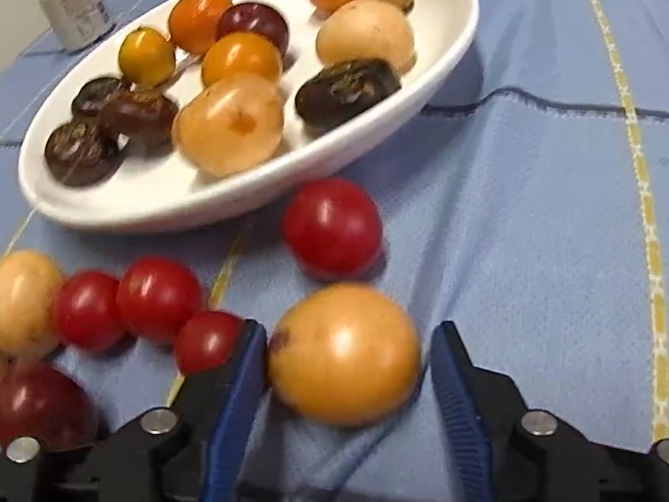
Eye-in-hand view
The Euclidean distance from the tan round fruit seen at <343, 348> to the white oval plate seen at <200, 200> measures 0.07 metres.
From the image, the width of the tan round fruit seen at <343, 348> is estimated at 0.04 metres.
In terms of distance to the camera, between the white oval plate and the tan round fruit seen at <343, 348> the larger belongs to the white oval plate.
